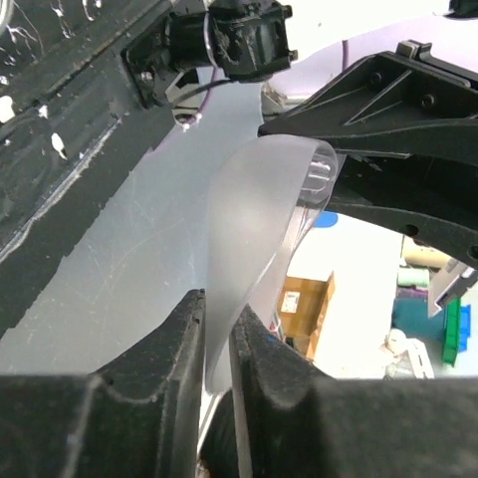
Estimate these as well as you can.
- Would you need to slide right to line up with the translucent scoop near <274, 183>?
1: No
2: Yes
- 2
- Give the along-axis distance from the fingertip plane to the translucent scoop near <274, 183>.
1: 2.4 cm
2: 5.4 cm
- 1
